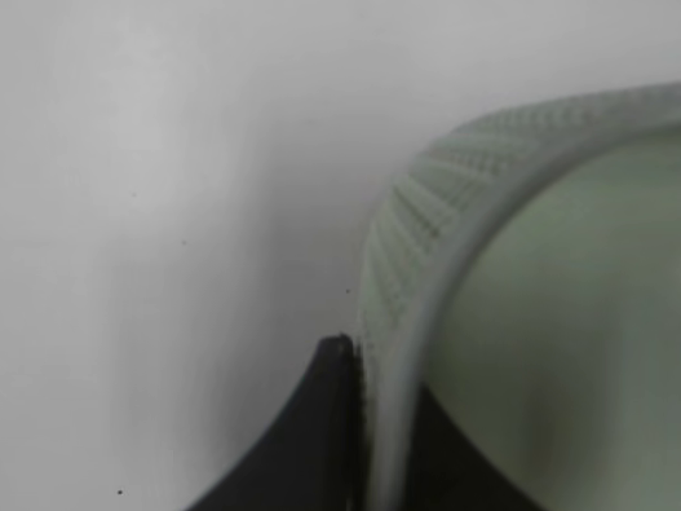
Q: Give the 3D distance separating the surface at x=13, y=448 and the surface at x=286, y=490. Answer in a sentence.
A: The distance is about 0.19m.
Q: how far away is the surface at x=135, y=339 from the camera in this shot
Tell me briefly.
A: Around 0.22m.
Q: Which has the larger depth value, the surface at x=102, y=34 or the surface at x=286, y=490? Answer in a sentence.
A: I'd go with the surface at x=102, y=34.
Q: Give me the range from the camera to the surface at x=672, y=459. Answer in a sentence.
A: It's 0.21m away.
Q: Say how far the surface at x=102, y=34 is from the surface at x=672, y=459. Tell me briefly.
A: ~0.23m
Q: How far back from the lens is the surface at x=107, y=203? Tell me briefly.
A: Approximately 0.21m.
